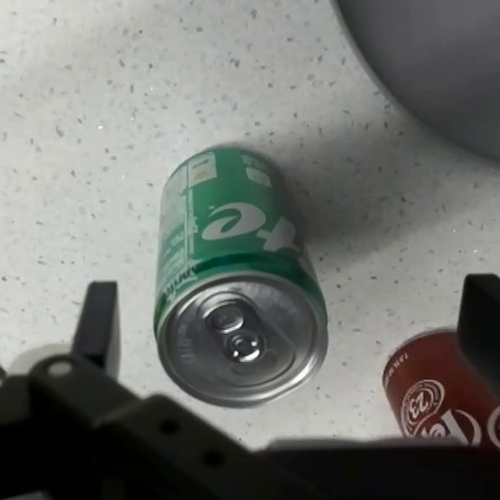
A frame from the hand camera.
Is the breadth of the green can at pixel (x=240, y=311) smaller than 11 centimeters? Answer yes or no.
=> Yes.
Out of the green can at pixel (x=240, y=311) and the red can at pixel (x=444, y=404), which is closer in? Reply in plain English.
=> That would be the green can.
